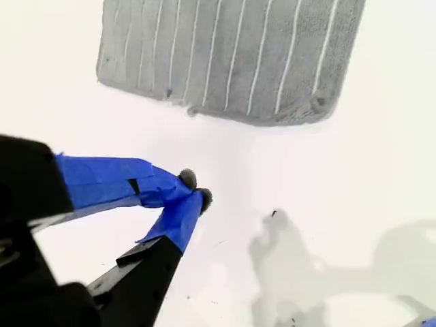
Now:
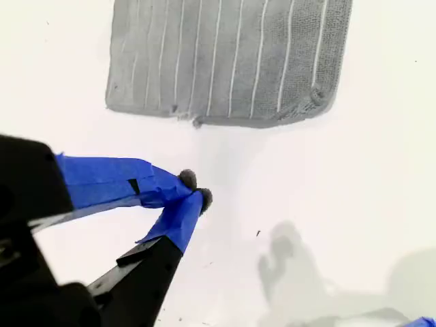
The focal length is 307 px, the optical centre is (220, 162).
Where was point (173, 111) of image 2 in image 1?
[167, 96]
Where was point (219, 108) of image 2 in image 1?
[215, 100]
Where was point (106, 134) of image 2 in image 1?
[96, 110]
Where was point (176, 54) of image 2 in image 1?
[173, 32]
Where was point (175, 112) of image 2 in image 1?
[169, 97]
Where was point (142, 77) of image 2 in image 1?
[135, 53]
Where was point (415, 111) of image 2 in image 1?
out of view
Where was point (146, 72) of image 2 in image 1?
[140, 48]
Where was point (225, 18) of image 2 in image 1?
out of view
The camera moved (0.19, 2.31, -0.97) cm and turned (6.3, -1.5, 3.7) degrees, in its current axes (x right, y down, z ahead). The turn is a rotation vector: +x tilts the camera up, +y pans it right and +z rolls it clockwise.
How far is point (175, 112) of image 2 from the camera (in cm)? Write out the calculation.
Same point in image 1: (169, 97)
Lens distortion: small
Without the rotation = (169, 97) rotated by (-6.3, 1.5, -3.7) degrees = (175, 135)
Disparity in y = 135 - 112 = 23 px
Pixels from centre = 135 - 162 = -27 px
Depth = (focal length × move down - pixels from centre × move ahead) / disparity = (307 × 2.31 - (-27) × (-0.97)) / 23 = (709.17 - 26.19) / 23 = 682.98 / 23 = 29.7 cm
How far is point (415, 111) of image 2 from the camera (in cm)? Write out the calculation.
Same point in image 1: out of view, so can't triangulate
Depth by eye ≈ 18.5 cm
